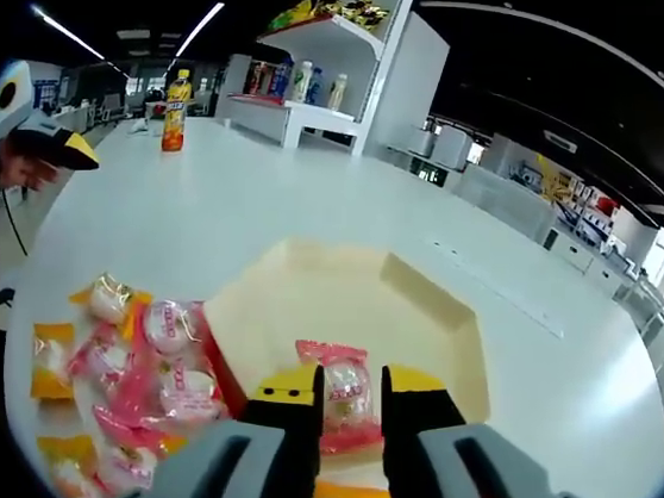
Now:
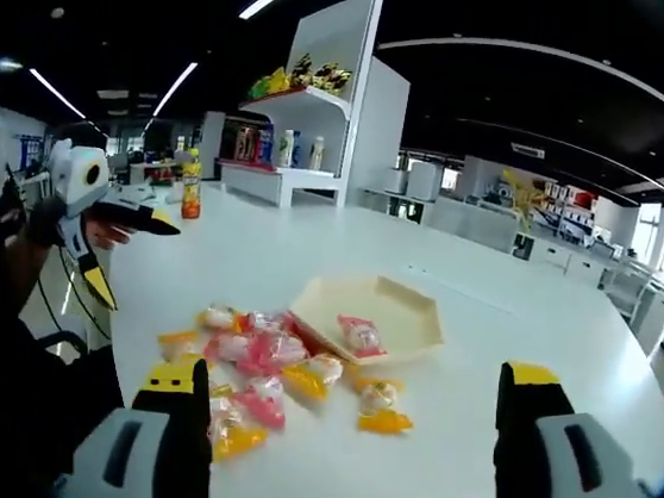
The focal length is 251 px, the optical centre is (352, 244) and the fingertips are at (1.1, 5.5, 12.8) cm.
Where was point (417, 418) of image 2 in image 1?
out of view
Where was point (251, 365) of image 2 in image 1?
[113, 418]
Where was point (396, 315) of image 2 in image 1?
[410, 325]
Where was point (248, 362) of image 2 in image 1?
[108, 412]
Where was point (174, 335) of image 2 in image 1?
[47, 325]
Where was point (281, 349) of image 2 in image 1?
[167, 400]
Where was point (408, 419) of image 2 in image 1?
out of view
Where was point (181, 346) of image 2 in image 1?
[41, 350]
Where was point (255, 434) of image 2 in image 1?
out of view
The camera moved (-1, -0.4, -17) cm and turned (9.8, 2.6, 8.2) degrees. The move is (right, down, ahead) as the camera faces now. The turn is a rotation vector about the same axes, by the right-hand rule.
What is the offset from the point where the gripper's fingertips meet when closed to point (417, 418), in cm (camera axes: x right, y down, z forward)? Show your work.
In image 1: out of view, so can't triangulate
Depth by eye ≈ 19.3 cm
Right of the camera ≈ 6.2 cm
Down from the camera ≈ 16.7 cm
Offset = (right, down, depth) - fingertips = (6.2, 16.7, 19.3) - (1.1, 5.5, 12.8) = (5.1, 11.2, 6.5) cm
Between the fingers? no
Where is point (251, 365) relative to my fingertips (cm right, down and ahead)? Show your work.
In image 1: (113, 418)
Lens distortion: too large to triangulate
Depth by eye ≈ 20.6 cm
Right of the camera ≈ -9.7 cm
Down from the camera ≈ 11.5 cm
Offset = (right, down, depth) - fingertips = (-9.7, 11.5, 20.6) - (1.1, 5.5, 12.8) = (-10.8, 6.0, 7.8) cm
Between the fingers? no
